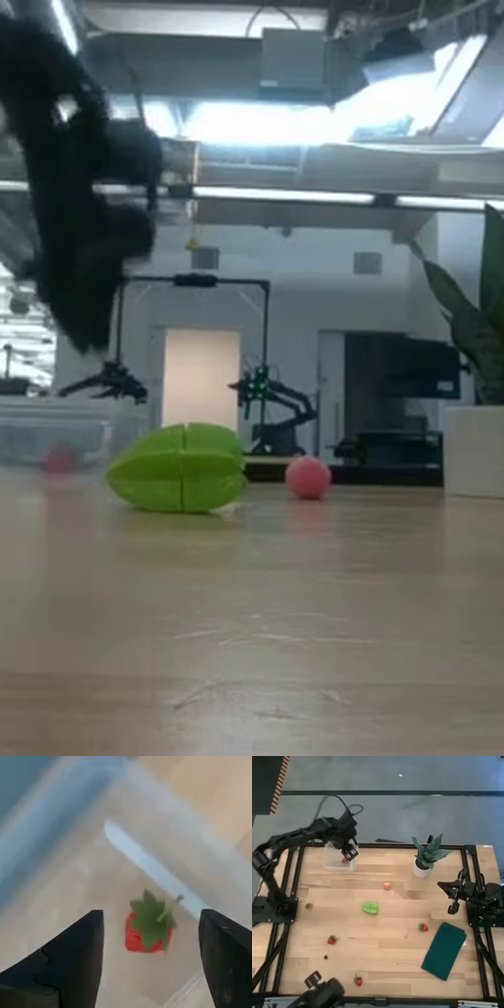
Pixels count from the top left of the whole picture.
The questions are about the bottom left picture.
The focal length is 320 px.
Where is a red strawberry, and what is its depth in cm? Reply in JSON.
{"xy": [148, 926], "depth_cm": 23.2}
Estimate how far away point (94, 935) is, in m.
0.084
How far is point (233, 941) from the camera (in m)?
0.078
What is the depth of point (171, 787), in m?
0.231
